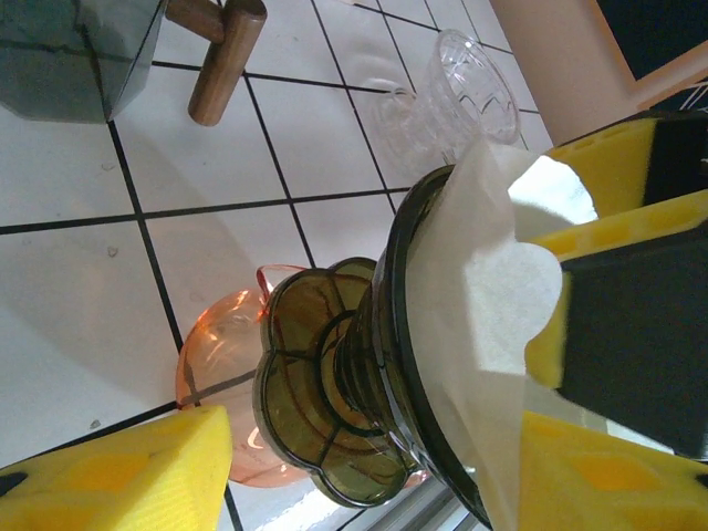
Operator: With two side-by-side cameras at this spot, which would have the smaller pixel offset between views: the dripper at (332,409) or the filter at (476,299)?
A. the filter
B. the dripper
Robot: B
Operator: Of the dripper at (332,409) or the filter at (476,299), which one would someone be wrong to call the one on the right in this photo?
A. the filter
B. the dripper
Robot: B
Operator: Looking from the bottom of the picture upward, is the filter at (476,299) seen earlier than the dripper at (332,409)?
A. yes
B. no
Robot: B
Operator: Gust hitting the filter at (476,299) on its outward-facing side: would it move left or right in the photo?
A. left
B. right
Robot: A
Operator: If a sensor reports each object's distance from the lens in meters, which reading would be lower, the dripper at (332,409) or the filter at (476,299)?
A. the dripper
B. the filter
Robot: B
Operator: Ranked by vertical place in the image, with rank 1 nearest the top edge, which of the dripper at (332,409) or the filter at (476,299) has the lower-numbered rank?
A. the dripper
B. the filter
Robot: B
